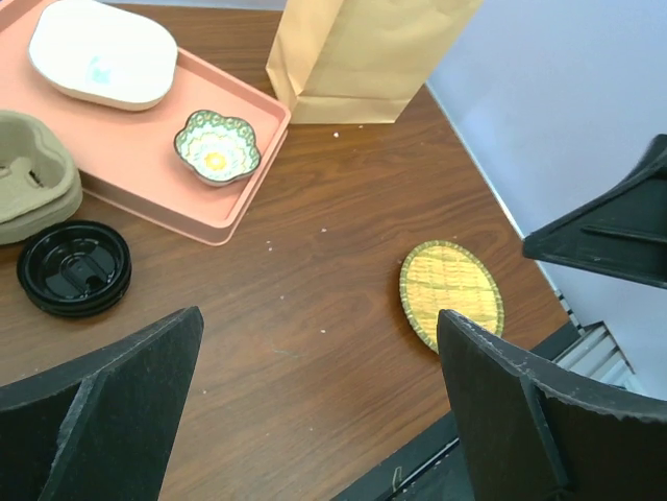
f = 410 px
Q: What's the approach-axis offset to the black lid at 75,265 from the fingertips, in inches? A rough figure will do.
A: Approx. 7 inches.
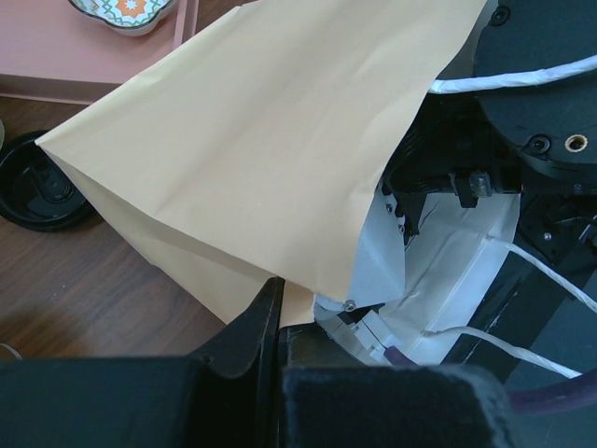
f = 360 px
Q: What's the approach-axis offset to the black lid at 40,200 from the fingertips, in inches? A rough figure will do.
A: Approx. 6 inches.
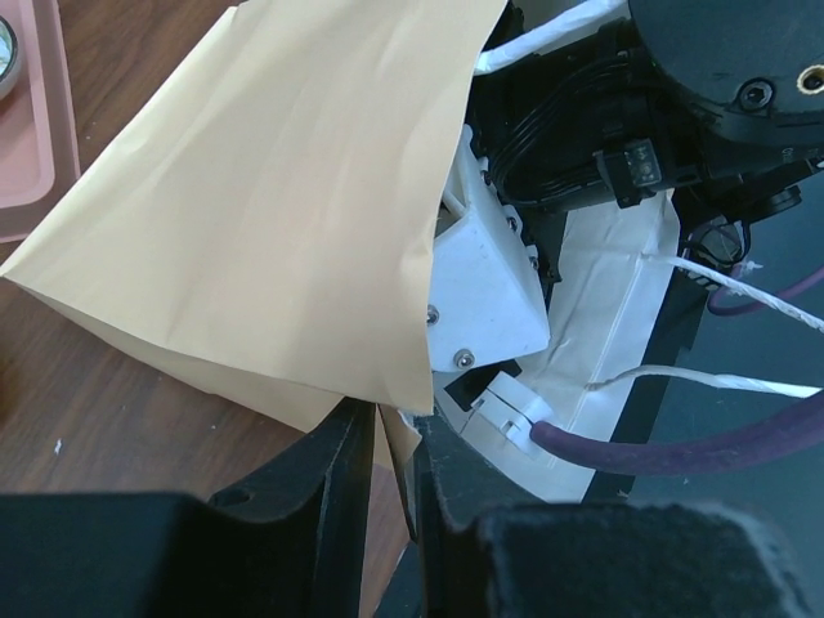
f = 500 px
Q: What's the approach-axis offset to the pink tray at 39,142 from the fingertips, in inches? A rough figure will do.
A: Approx. 8 inches.
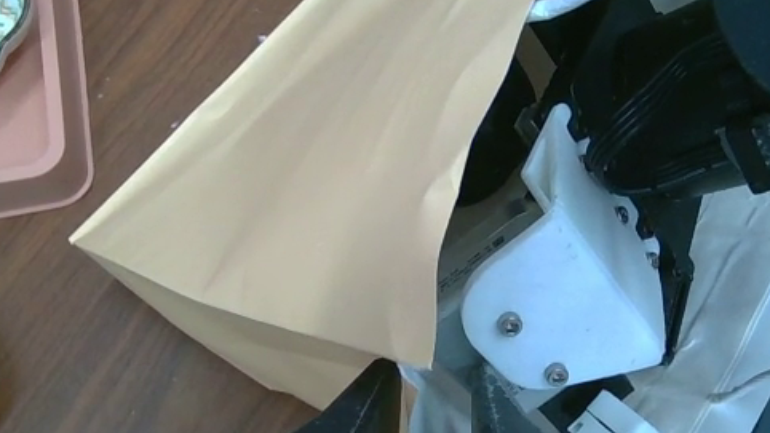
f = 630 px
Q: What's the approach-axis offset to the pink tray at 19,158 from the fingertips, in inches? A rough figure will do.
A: Approx. 7 inches.
